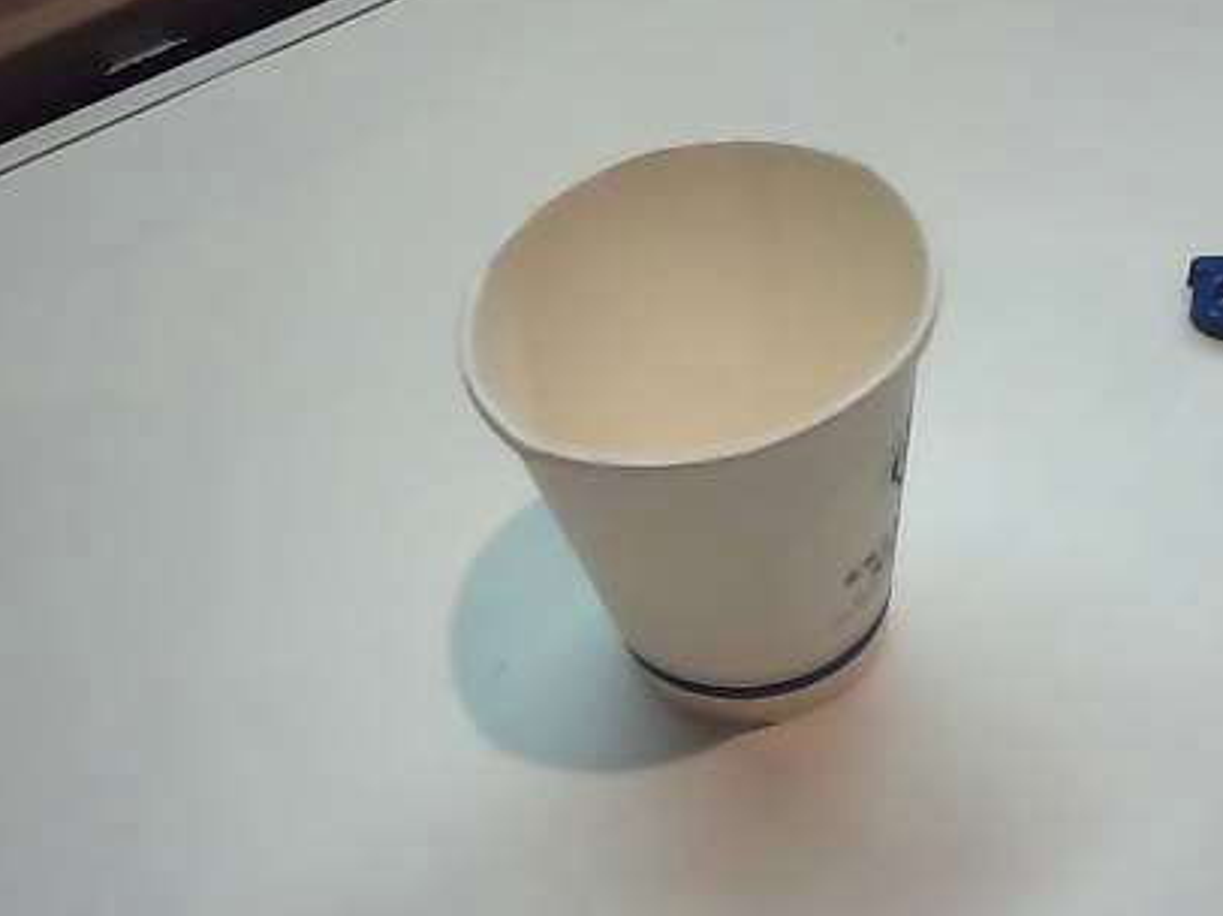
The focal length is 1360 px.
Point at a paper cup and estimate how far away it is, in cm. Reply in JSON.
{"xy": [691, 341], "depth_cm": 24.6}
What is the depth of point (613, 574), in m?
0.22
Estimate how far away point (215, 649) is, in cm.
28.2
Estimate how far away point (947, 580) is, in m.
0.27
